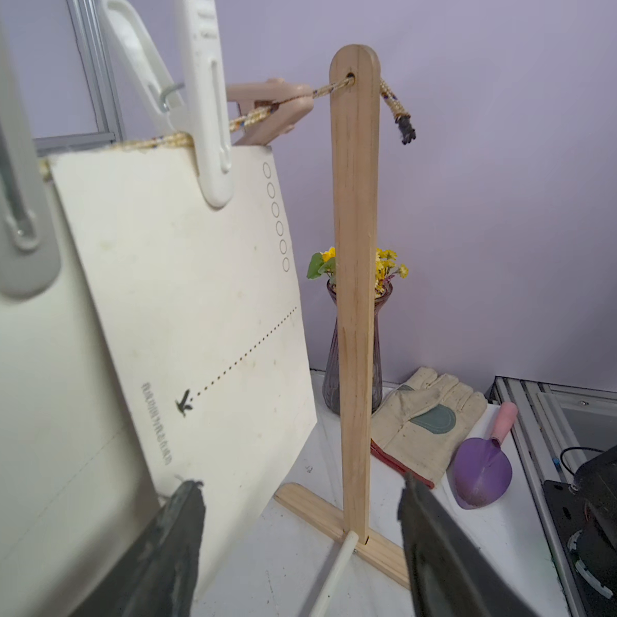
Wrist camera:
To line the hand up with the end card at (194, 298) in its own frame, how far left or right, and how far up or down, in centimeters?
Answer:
3.8 centimeters left, then 3.6 centimeters up
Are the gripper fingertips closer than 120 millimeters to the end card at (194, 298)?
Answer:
yes
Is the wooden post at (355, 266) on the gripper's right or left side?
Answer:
right
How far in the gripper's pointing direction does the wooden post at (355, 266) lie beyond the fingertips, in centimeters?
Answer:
around 17.1 centimeters
